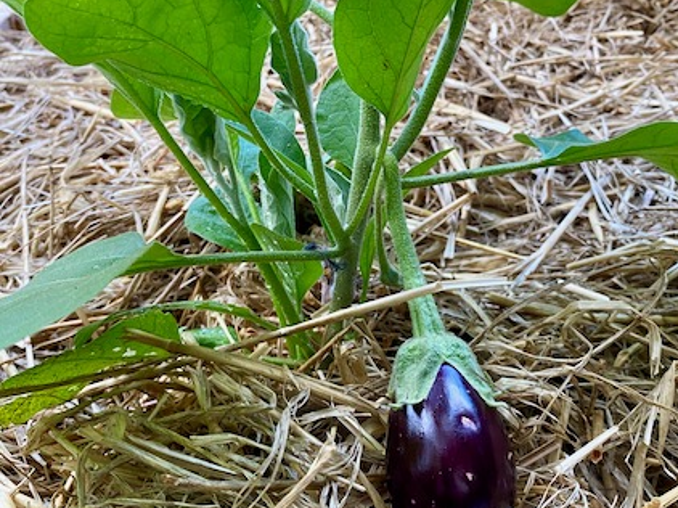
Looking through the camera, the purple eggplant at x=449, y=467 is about 67.2 cm away.
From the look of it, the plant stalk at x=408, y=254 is 75.8 cm from the camera.
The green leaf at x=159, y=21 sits 65.3 cm from the camera.
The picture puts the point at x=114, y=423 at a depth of 72.7 cm.
